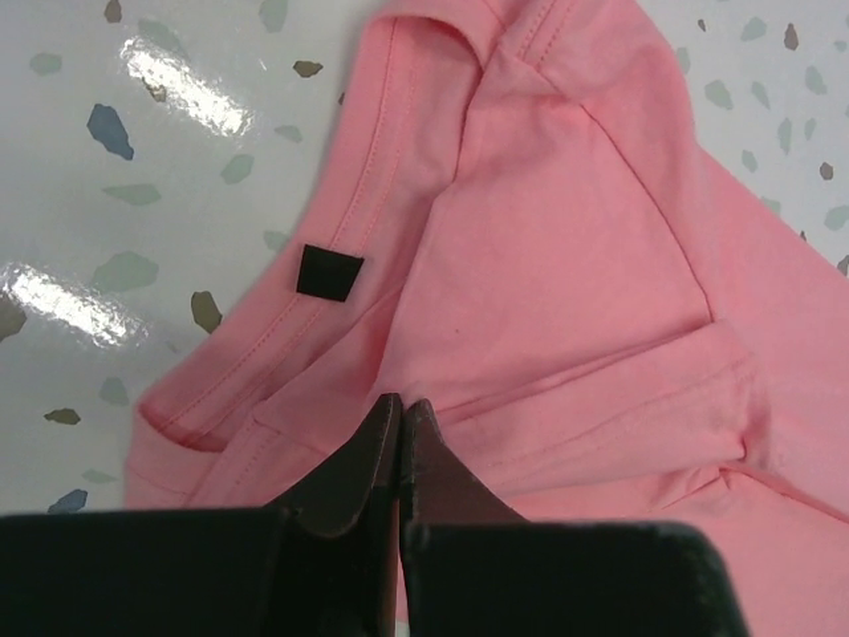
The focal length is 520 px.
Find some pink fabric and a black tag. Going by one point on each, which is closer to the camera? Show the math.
Pink fabric: pixel (624, 339), depth ≈ 21.1 cm
Black tag: pixel (328, 272), depth ≈ 17.0 cm
Compare the depths: 17.0 < 21.1
Closer: black tag
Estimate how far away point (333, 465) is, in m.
0.094
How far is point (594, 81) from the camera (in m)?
0.180
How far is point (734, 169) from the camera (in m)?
0.229
